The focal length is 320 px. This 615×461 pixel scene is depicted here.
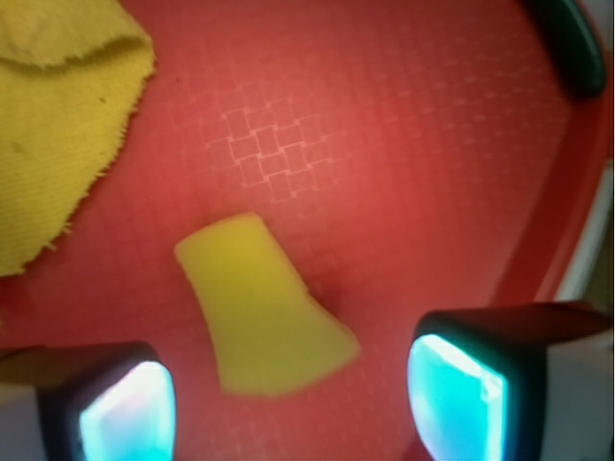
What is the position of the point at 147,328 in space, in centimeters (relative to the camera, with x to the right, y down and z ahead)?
(-5.4, 3.5, 11.6)

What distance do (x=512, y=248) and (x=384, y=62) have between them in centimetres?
9.7

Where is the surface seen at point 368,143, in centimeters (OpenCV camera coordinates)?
(3.1, -3.7, 12.7)

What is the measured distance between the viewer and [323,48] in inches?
4.79

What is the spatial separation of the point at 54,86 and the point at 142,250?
0.065 metres

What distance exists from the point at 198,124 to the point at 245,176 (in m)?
0.025

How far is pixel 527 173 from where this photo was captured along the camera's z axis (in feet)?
0.443

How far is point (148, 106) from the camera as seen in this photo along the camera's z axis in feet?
0.366

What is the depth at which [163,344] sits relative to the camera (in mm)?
117

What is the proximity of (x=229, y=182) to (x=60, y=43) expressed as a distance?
2.96 inches

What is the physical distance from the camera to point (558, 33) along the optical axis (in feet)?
0.410

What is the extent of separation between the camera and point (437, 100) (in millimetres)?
131

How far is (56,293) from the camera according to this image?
0.110 m

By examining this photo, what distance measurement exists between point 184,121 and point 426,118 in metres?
0.097

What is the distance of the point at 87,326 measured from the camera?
11.2 cm

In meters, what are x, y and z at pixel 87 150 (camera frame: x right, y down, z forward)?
(-0.072, -0.030, 0.108)

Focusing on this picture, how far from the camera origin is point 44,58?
99 millimetres

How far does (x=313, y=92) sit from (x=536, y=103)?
0.343 ft
